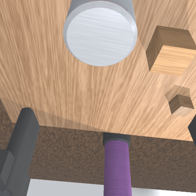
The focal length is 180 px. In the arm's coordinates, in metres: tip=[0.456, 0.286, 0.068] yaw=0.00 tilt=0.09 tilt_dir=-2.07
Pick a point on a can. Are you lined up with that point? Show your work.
Can: pixel (100, 27)
Going straight down, the gripper lands at: (112, 34)
Offset right in the picture ≈ -0.012 m
Offset up in the picture ≈ 0.008 m
Picture right, in the arm's axes = (cos(yaw), sin(yaw)) = (cos(0.00), sin(0.00)) = (1.000, 0.000)
Picture up, in the arm's axes = (-sin(yaw), cos(yaw)) = (0.000, 1.000)
Move = offset right · picture right + offset up · picture up = -0.012 · (1.000, 0.000) + 0.008 · (0.000, 1.000) = (-0.012, 0.008) m
Target = tip + move = (0.456, 0.286) + (-0.012, 0.008) = (0.444, 0.294) m
Distance to move = √((-0.012)² + 0.008²) = 0.014 m
Lined up (within 0.02 m)? 0.014 < 0.02, so yes
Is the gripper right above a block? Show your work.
Block: pixel (181, 105)
Going straight down, the gripper lands at: (112, 34)
Offset right in the picture ≈ 0.158 m
Offset up in the picture ≈ -0.215 m
Picture right, in the arm's axes = (cos(yaw), sin(yaw)) = (cos(0.00), sin(0.00)) = (1.000, 0.000)
Picture up, in the arm's axes = (-sin(yaw), cos(yaw)) = (0.000, 1.000)
Move = offset right · picture right + offset up · picture up = 0.158 · (1.000, 0.000) + (-0.215) · (0.000, 1.000) = (0.158, -0.215) m
Target = tip + move = (0.456, 0.286) + (0.158, -0.215) = (0.614, 0.071) m
Distance to move = √(0.158² + (-0.215)²) = 0.267 m
Lined up (within 0.02 m)? 0.267 ≥ 0.02, so no
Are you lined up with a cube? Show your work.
Cube: pixel (170, 51)
Going straight down, the gripper lands at: (112, 34)
Offset right in the picture ≈ 0.085 m
Offset up in the picture ≈ -0.061 m
Picture right, in the arm's axes = (cos(yaw), sin(yaw)) = (cos(0.00), sin(0.00)) = (1.000, 0.000)
Picture up, in the arm's axes = (-sin(yaw), cos(yaw)) = (0.000, 1.000)
Move = offset right · picture right + offset up · picture up = 0.085 · (1.000, 0.000) + (-0.061) · (0.000, 1.000) = (0.085, -0.061) m
Target = tip + move = (0.456, 0.286) + (0.085, -0.061) = (0.541, 0.225) m
Distance to move = √(0.085² + (-0.061)²) = 0.105 m
Lined up (within 0.02 m)? 0.105 ≥ 0.02, so no
